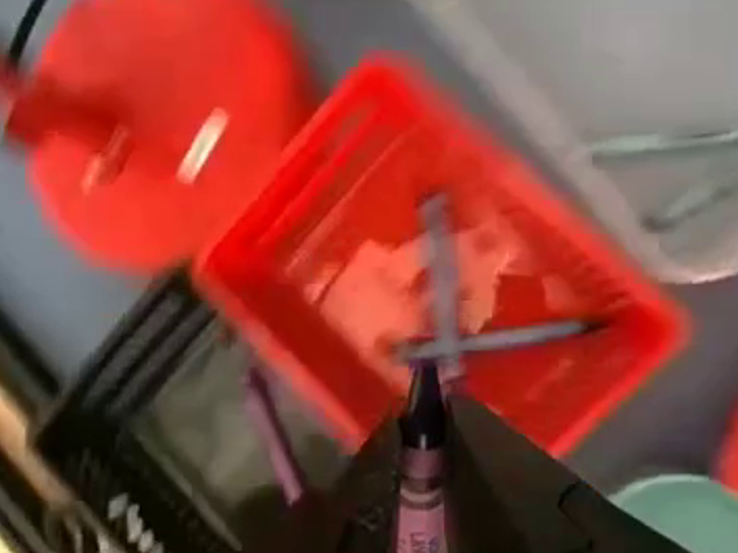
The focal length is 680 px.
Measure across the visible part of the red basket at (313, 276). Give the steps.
Real span ≈ 11.6 cm
Edges: (324, 413), (541, 182)
Span in the image = √((541 − 324)² + (413 − 182)²) = 317 px
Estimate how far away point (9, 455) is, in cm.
34.4
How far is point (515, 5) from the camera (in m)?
0.29
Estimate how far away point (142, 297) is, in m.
0.28
